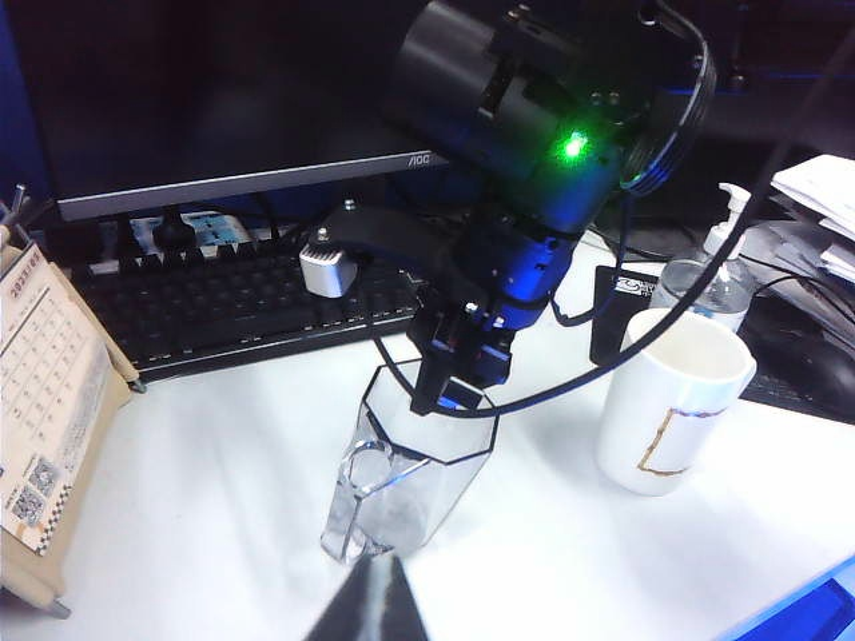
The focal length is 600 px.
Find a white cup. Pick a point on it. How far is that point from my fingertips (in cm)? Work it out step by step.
Where the fingertips would meet: at (379, 565), depth ≈ 9.5 cm
White cup: at (672, 393), depth ≈ 39.6 cm
Ahead = object depth − fingertip depth = 39.6 − 9.5 = 30.1 cm
Right of the fingertips ≈ 16.1 cm
Down from the fingertips ≈ 0.8 cm
Straight-line distance = √(ahead² + right² + down²) = √(30.1² + 16.1² + 0.8²) = 34.1 cm
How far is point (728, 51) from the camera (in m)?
0.233
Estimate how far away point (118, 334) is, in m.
0.485
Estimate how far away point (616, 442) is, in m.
0.447
